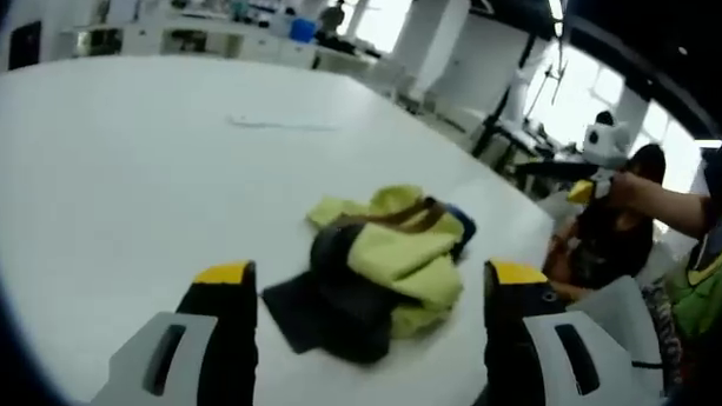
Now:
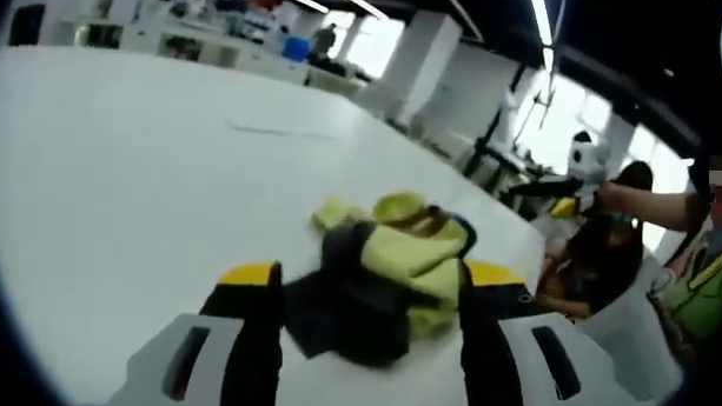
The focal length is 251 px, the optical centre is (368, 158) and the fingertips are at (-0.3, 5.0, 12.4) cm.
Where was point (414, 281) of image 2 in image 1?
[396, 284]
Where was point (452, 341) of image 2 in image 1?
[439, 342]
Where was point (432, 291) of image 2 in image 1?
[415, 293]
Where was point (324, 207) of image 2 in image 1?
[318, 208]
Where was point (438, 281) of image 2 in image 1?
[423, 284]
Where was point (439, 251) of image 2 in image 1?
[430, 248]
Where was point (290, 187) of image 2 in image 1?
[287, 184]
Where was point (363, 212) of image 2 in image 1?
[358, 208]
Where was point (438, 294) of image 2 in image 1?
[420, 296]
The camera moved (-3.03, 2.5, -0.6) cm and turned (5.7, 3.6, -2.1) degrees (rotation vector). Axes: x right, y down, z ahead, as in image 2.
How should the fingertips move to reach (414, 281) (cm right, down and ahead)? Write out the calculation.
Match in image 1: (396, 284)
Lens distortion: small
Corrected for the turn = (396, 284) rotated by (-5.7, -3.6, 2.1) degrees = (376, 317)
Disparity in x = 376 - 414 = -38 px
Pixels from centre = 376 - 368 = 8 px
Depth = (focal length × move right - pixels from centre × move ahead) / disparity = (251 × (-3.03) - 8 × (-0.6)) / (-38) = (-760.53 - (-4.8)) / (-38) = -755.73 / (-38) = 19.9 cm
Right of the camera ≈ 4.0 cm
Down from the camera ≈ 10.9 cm
From the fingertips = (right, down, depth) - fingertips = (4.0, 10.9, 19.9) - (-0.3, 5.0, 12.4) = (4.3, 5.9, 7.5) cm
Between the fingers? no
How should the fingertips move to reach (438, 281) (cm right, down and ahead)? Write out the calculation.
Match in image 1: (423, 284)
Lens distortion: large, but it has little effect on this depth
Corrected for the turn = (423, 284) rotated by (-5.7, -3.6, 2.1) degrees = (404, 317)
Disparity in y = 317 - 281 = 36 px
Pixels from centre = 317 - 158 = 159 px
Depth = (focal length × move down - pixels from centre × move ahead) / disparity = (251 × 2.5 - 159 × (-0.6)) / 36 = (627.5 - (-95.4)) / 36 = 722.9 / 36 = 20.1 cm
Right of the camera ≈ 6.4 cm
Down from the camera ≈ 11.2 cm
From the fingertips = (right, down, depth) - fingertips = (6.4, 11.2, 20.1) - (-0.3, 5.0, 12.4) = (6.7, 6.2, 7.7) cm
Between the fingers? no
